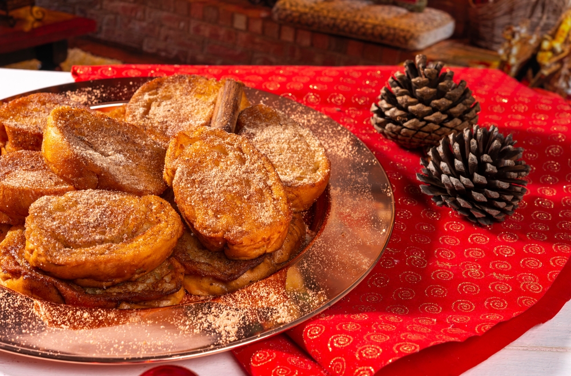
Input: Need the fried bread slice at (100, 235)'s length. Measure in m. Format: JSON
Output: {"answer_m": 0.086}
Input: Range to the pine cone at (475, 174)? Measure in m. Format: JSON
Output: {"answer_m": 0.533}
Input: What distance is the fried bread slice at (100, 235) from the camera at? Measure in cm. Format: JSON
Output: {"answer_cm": 43.3}
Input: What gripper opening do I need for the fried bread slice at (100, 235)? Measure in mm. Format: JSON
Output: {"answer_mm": 53}
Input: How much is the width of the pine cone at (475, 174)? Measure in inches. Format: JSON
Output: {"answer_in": 2.9}
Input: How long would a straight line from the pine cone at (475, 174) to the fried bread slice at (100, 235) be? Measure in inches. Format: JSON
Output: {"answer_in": 10.1}
